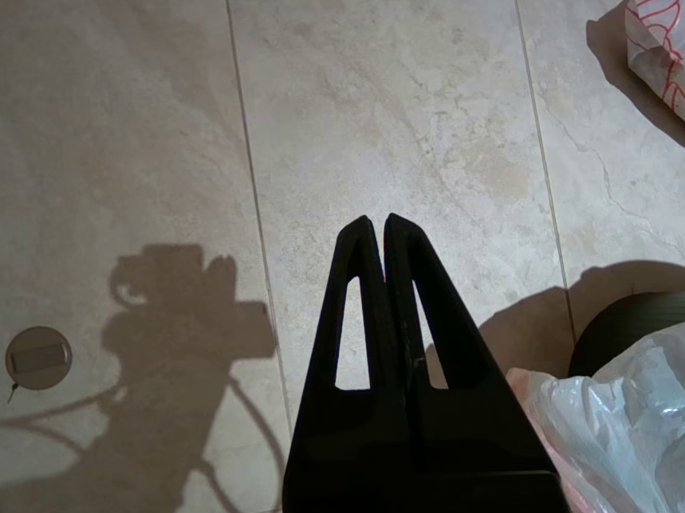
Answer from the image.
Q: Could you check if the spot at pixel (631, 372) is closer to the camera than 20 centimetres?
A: no
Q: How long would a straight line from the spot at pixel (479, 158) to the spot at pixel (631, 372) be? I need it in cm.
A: 29.2 centimetres
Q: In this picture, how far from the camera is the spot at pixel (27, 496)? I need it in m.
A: 0.477 metres
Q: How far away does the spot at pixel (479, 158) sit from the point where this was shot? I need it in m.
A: 0.545 metres
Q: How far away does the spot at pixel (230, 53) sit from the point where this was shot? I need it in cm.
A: 53.1 centimetres
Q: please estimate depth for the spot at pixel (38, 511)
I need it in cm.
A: 47.7 centimetres
